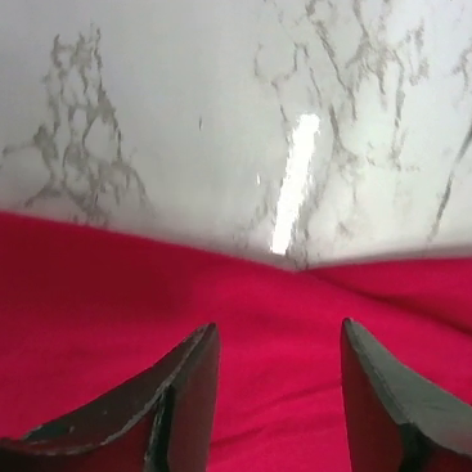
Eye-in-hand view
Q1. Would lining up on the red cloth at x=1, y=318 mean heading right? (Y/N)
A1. N

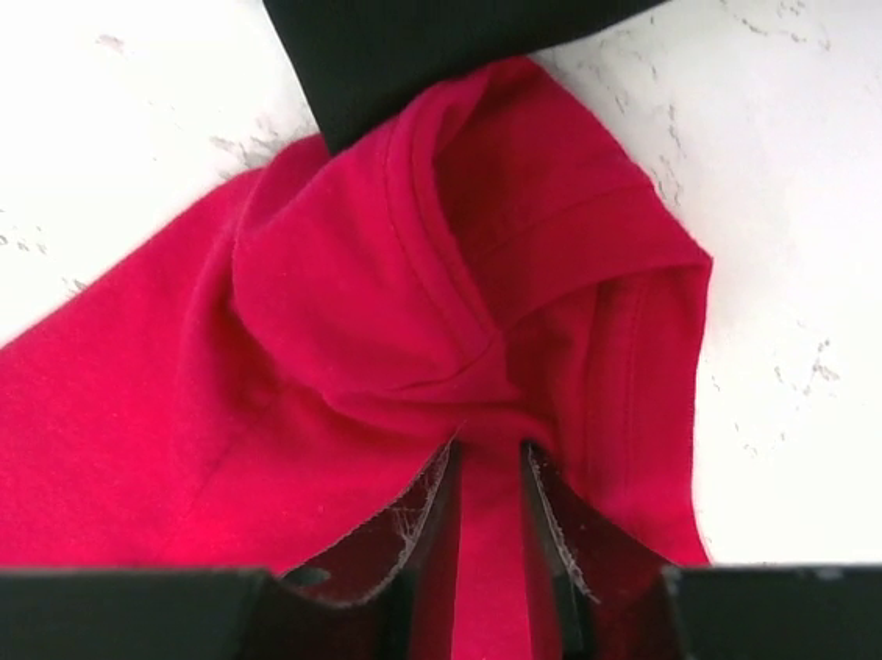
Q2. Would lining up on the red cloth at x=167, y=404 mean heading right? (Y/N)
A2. N

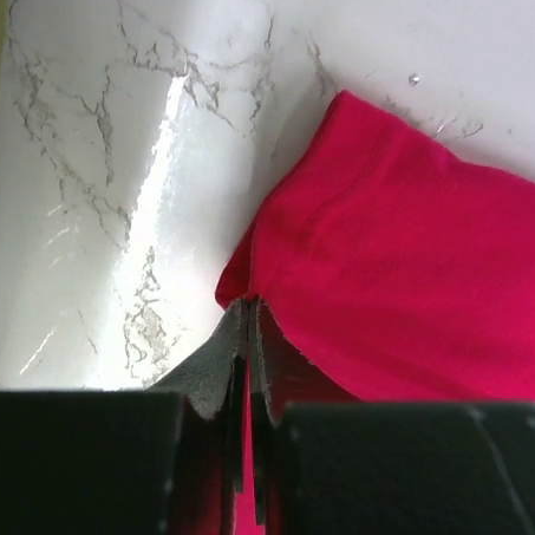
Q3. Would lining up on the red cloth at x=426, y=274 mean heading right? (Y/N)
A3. Y

